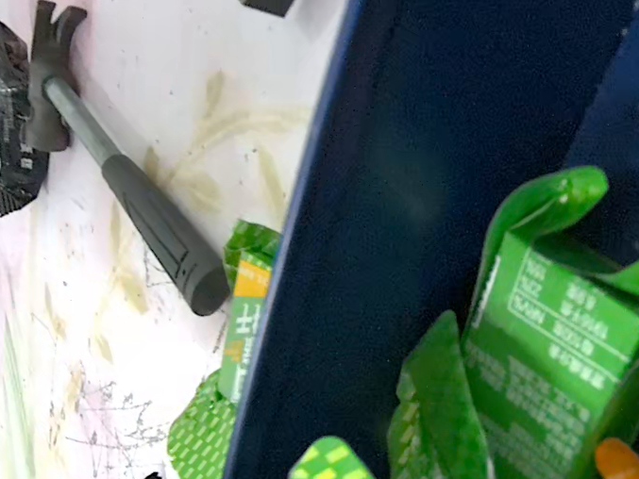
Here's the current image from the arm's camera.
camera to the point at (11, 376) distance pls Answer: ~48.4 cm
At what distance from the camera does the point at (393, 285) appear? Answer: ~10.7 cm
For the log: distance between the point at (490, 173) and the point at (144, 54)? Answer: ~19.7 cm
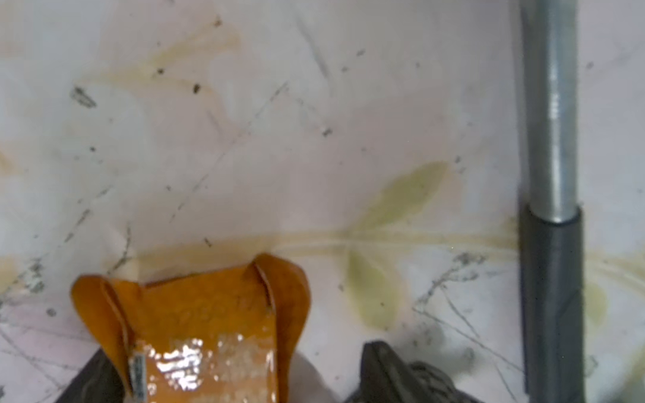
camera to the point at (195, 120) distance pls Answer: ~8.2 cm
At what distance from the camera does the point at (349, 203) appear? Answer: ~10.5 cm
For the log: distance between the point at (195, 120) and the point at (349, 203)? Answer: ~4.4 cm
